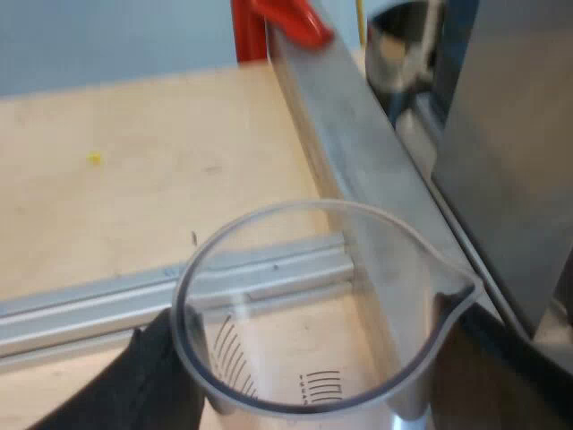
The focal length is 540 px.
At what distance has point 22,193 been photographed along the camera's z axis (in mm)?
394

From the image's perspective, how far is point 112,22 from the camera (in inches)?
37.19

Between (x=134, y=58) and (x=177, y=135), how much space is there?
0.649 metres

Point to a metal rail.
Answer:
(107,300)

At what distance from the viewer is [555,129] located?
0.687ft

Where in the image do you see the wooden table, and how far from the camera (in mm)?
(134, 207), 381 mm

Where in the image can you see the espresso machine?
[510,161]

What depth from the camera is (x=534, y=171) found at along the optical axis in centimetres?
22.7

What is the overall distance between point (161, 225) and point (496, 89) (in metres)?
0.227

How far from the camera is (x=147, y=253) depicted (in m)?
0.352

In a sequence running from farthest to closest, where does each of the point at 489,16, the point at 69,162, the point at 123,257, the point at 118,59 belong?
the point at 118,59
the point at 69,162
the point at 123,257
the point at 489,16

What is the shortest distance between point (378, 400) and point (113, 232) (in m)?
0.329

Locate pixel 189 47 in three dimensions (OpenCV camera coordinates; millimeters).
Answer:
(-193, -335, 1010)

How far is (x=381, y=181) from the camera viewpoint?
0.321 m

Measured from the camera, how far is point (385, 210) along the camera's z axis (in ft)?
1.002

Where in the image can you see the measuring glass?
(313, 269)

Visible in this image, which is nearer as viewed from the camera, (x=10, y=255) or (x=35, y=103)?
(x=10, y=255)

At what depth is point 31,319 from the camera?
0.293 meters

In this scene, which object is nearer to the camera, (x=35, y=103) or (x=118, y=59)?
(x=35, y=103)

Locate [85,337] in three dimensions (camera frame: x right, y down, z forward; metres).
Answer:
(-0.113, 0.059, 0.297)

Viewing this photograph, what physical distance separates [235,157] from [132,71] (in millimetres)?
702
